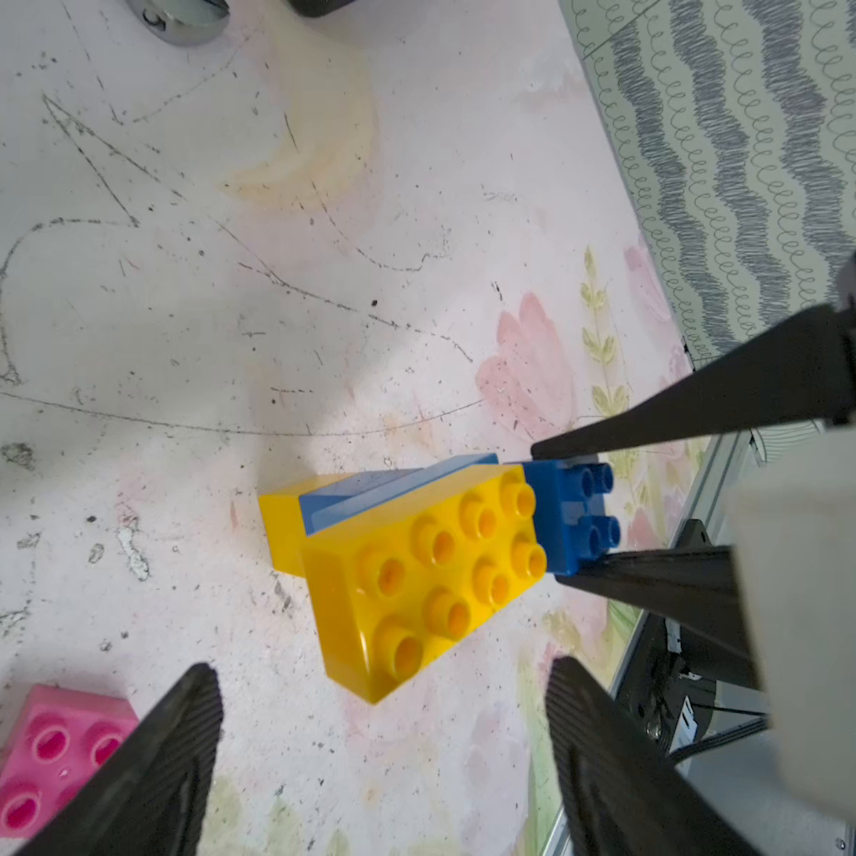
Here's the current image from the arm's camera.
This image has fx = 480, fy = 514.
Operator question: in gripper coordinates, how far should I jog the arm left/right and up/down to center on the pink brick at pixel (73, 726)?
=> Move the gripper 9.5 centimeters left and 5.7 centimeters down.
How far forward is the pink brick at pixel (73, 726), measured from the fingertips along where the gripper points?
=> The pink brick at pixel (73, 726): 2.8 centimeters.
